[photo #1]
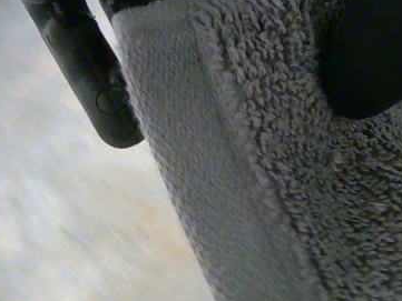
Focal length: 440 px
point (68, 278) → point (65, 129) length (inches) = 10.6
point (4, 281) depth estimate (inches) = 26.0
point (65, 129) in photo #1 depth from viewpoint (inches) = 30.8
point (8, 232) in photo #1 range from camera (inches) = 27.7
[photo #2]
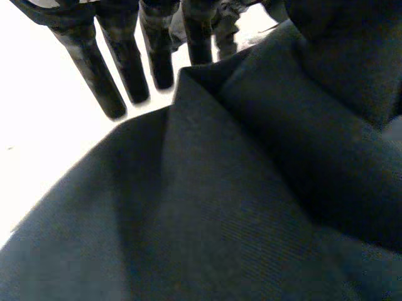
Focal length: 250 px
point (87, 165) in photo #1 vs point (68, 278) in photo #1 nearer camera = point (68, 278) in photo #1
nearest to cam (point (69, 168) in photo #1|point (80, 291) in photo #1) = point (80, 291) in photo #1
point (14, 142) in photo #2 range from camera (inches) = 23.6
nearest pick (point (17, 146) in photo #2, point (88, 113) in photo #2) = point (17, 146) in photo #2
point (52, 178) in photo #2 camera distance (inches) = 25.5
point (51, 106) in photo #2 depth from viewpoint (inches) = 26.2
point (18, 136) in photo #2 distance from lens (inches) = 23.8
